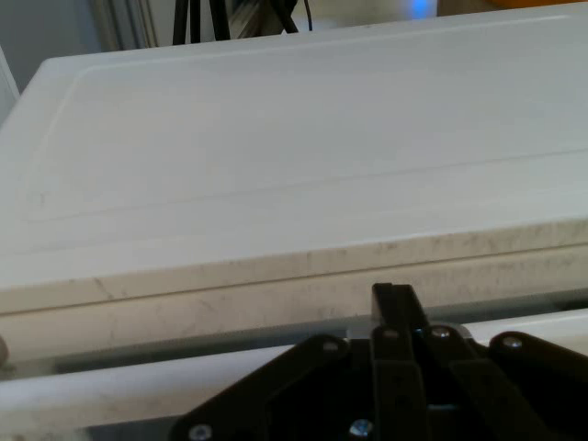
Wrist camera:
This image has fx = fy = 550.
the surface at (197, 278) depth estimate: 10.3 in
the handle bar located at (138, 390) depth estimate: 9.0 in
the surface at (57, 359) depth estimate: 11.0 in
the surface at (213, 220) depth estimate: 11.2 in
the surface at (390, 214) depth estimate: 10.9 in
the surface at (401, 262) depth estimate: 10.5 in
